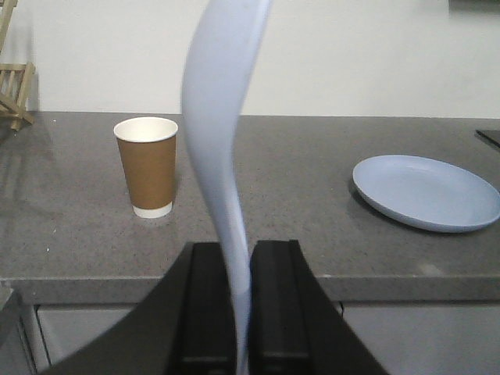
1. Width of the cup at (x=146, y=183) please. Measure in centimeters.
7.0
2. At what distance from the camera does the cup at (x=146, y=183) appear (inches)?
21.0
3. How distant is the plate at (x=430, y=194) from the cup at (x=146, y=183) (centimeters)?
46.4
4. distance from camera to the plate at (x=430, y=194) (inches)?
25.7
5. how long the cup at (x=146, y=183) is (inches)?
5.8
